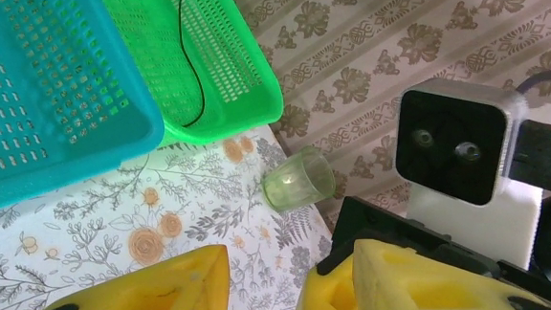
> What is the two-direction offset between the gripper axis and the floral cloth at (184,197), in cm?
left: 12.5, down: 20.5
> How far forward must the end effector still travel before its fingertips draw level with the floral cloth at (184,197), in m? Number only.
0.298
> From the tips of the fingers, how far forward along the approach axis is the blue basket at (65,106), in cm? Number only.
25.3
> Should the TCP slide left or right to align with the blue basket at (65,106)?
left
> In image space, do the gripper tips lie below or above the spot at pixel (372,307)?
above
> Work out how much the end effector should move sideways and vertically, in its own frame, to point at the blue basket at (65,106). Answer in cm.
left: 21.1, down: 6.7
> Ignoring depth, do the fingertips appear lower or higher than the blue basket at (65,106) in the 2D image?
lower
